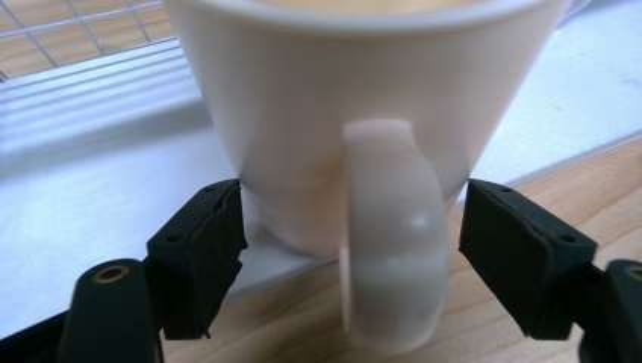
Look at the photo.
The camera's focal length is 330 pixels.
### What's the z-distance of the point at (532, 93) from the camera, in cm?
15.8 centimetres.

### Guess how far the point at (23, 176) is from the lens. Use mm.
143 millimetres.

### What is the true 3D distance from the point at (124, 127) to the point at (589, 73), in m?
0.230 metres.

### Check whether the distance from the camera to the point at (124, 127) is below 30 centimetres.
Yes.

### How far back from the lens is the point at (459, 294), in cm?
12.7 centimetres.

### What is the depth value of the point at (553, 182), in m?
0.151 metres.

